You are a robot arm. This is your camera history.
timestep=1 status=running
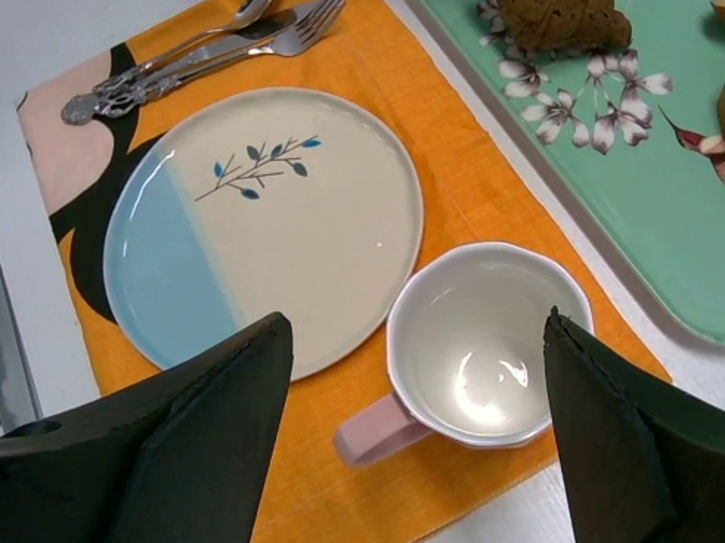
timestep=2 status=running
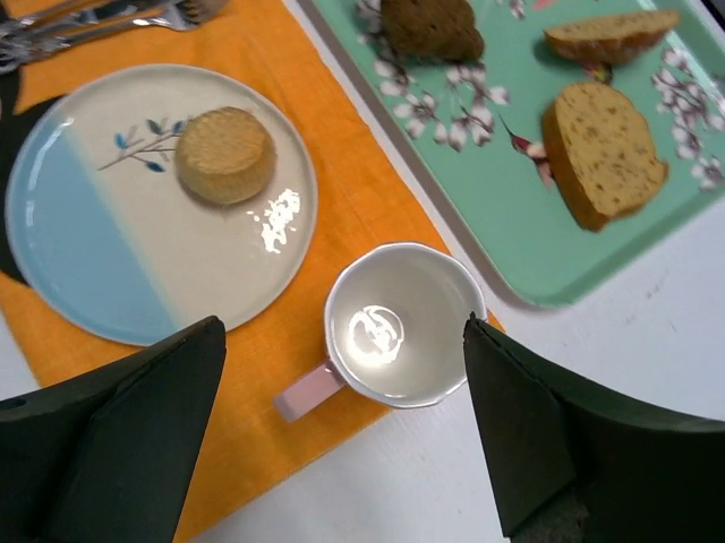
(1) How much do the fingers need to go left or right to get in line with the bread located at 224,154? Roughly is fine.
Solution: Left by 9 cm.
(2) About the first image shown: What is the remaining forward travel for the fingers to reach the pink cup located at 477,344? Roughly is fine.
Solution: 9 cm.
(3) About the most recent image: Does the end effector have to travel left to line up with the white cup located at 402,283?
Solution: No.
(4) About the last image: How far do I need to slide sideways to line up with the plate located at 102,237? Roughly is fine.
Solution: Left by 18 cm.
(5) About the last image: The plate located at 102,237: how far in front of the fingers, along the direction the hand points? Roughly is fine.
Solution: 13 cm.
